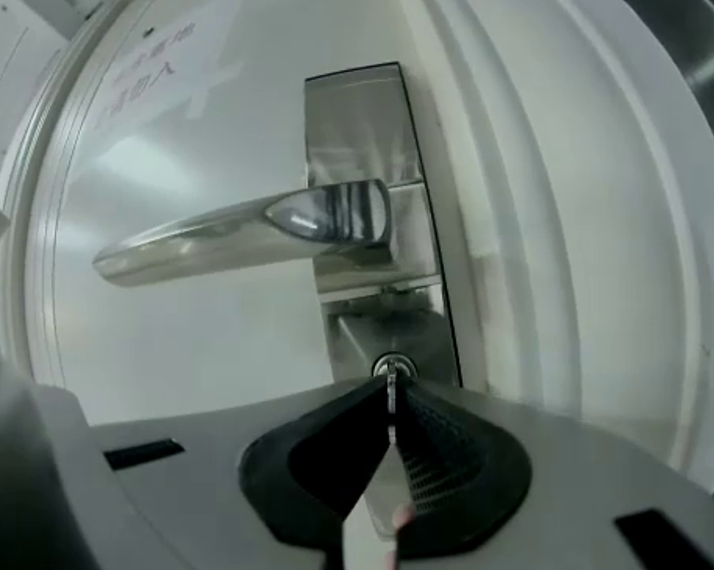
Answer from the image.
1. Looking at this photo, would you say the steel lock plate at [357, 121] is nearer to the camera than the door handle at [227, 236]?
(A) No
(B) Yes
A
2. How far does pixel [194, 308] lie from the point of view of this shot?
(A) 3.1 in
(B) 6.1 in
B
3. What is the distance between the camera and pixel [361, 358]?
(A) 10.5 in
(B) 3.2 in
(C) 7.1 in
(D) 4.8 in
D
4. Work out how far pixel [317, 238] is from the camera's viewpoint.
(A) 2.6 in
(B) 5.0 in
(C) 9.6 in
A
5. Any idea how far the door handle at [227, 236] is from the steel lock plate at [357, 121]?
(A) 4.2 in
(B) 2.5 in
A
